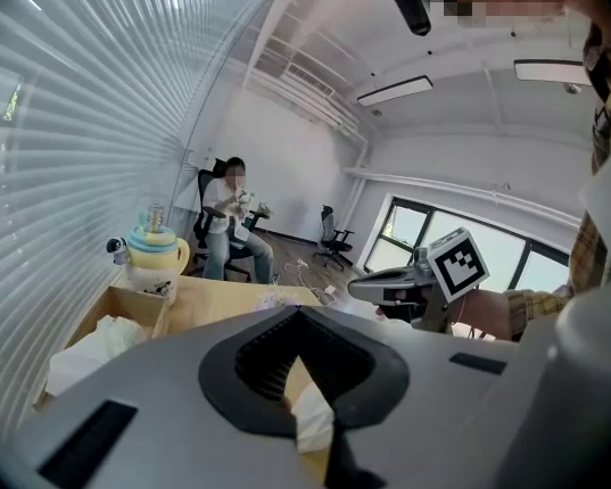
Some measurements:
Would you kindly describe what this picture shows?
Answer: A gripper's-eye view of a bright room shows a table with a cup and an open box holding white tissue-like material, a person sitting on an office chair, and another hand-held gripper at the right.
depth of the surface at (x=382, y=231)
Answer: 3.69 m
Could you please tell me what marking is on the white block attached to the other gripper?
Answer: A black and white square marker pattern
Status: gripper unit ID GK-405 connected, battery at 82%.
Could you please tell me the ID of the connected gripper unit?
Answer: The connected gripper unit's ID is GK-405.
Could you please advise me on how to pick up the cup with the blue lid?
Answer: Grip it firmly by its handle or body and keep it upright in case there is liquid inside.
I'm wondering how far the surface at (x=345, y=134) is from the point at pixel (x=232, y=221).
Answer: 3.25 m
